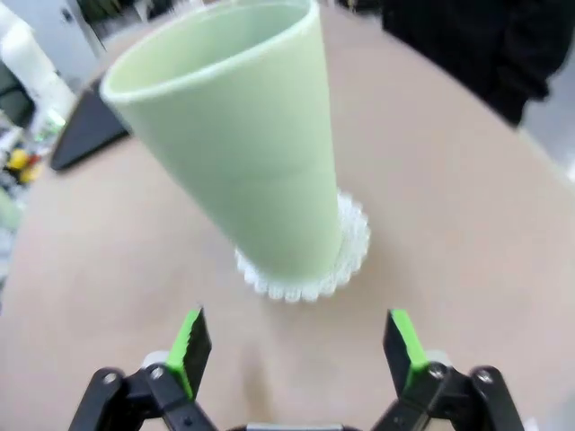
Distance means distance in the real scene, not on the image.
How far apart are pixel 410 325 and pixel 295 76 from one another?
0.319ft

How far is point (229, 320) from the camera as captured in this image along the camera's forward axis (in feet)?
0.68

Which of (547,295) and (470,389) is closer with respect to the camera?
(470,389)

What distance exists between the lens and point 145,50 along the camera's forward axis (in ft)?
0.41

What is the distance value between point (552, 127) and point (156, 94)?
177.4 centimetres

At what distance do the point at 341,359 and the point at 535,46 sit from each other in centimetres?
48.6

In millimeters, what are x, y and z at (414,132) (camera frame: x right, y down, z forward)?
(112, -81, 266)

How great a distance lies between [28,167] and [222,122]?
99.6 centimetres

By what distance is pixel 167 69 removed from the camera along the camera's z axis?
0.446ft

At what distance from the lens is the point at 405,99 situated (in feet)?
0.98

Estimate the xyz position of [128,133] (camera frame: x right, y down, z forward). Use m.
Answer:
(-0.215, -0.122, 0.390)

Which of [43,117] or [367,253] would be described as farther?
[43,117]

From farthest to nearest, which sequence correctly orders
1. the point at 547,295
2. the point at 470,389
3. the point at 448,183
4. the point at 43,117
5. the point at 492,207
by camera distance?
the point at 43,117, the point at 448,183, the point at 492,207, the point at 547,295, the point at 470,389

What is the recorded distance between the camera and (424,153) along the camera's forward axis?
249 millimetres

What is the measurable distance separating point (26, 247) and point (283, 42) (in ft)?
1.37

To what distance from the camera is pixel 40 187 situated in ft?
1.29

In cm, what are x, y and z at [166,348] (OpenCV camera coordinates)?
(-8.4, 8.7, 20.5)

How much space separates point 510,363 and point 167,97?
8.23 inches

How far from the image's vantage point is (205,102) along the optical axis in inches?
3.32

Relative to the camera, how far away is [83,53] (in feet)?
10.27

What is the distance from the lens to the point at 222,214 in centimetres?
13.7

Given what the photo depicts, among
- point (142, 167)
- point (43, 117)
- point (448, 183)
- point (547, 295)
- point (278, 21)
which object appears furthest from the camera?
point (43, 117)

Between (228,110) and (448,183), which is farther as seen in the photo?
(448,183)
